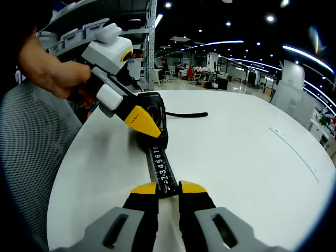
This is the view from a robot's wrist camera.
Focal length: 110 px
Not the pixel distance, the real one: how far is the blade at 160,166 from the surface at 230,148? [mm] 139
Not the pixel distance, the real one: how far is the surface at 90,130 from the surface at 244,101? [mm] 688
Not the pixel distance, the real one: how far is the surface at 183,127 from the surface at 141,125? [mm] 128
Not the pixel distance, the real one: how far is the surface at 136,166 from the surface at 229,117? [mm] 297
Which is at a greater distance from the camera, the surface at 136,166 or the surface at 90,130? surface at 90,130
